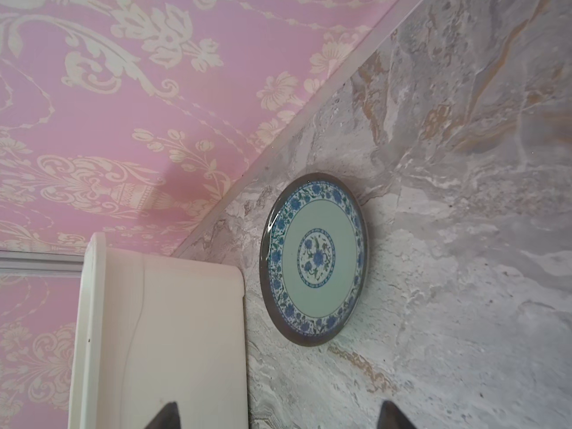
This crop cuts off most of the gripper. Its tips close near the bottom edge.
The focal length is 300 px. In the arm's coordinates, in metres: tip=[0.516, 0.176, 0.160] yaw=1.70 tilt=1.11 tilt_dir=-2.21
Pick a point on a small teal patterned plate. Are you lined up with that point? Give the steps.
Small teal patterned plate: pixel (314, 235)
Spot straight below the gripper: (478, 375)
Offset right in the image ≈ -0.131 m
Offset up in the image ≈ 0.105 m
Image right, in the arm's axes = (cos(yaw), sin(yaw)) = (cos(1.70), sin(1.70)) = (-0.129, 0.992)
Image up, in the arm's axes = (-sin(yaw), cos(yaw)) = (-0.992, -0.129)
Move = offset right × image right + offset up × image up = -0.131 × (-0.129, 0.992) + 0.105 × (-0.992, -0.129) = (-0.087, -0.143) m
Target = tip + move = (0.516, 0.176) + (-0.087, -0.143) = (0.429, 0.033) m
Distance to move = √((-0.087)² + (-0.143)²) = 0.167 m
Lined up (within 0.02 m)? 0.167 ≥ 0.02, so no
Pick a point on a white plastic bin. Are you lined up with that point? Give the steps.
White plastic bin: pixel (161, 328)
Spot straight below the gripper: (478, 375)
Offset right in the image ≈ -0.256 m
Offset up in the image ≈ 0.019 m
Image right, in the arm's axes = (cos(yaw), sin(yaw)) = (cos(1.70), sin(1.70)) = (-0.129, 0.992)
Image up, in the arm's axes = (-sin(yaw), cos(yaw)) = (-0.992, -0.129)
Move = offset right × image right + offset up × image up = -0.256 × (-0.129, 0.992) + 0.019 × (-0.992, -0.129) = (0.014, -0.256) m
Target = tip + move = (0.516, 0.176) + (0.014, -0.256) = (0.530, -0.080) m
Distance to move = √(0.014² + (-0.256)²) = 0.256 m
Lined up (within 0.02 m)? 0.256 ≥ 0.02, so no
